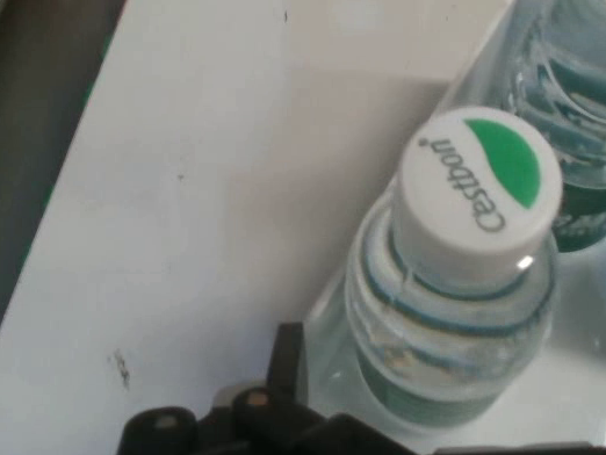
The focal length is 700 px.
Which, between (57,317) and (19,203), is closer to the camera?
(57,317)

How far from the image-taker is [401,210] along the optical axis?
0.153 metres

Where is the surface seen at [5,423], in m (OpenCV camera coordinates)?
(-0.132, 0.087, 0.323)

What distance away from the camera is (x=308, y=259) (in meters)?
0.338

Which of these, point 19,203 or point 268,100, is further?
point 19,203

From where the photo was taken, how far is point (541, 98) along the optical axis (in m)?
0.217

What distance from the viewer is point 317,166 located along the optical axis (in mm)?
357

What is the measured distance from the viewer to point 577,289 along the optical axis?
318 millimetres

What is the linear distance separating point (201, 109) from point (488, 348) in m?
0.233

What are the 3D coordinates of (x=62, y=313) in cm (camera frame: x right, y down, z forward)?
(-11.4, 4.1, 34.0)

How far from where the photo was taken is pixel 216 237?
347 millimetres

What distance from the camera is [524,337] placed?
195 millimetres

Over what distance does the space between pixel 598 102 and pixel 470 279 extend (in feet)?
0.273

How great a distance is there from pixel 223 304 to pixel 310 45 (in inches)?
5.99

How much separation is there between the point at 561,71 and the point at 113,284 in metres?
0.228

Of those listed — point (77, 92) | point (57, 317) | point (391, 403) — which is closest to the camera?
point (391, 403)

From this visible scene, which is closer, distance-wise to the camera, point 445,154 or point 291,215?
point 445,154

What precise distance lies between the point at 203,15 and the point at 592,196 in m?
0.249

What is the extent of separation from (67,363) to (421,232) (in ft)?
0.766

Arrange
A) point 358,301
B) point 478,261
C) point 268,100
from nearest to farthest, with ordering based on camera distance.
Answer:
point 478,261 < point 358,301 < point 268,100

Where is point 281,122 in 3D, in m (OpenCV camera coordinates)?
(-0.011, -0.055, 0.369)

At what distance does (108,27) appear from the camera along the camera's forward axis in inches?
34.69

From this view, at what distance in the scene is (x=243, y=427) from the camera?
126 millimetres
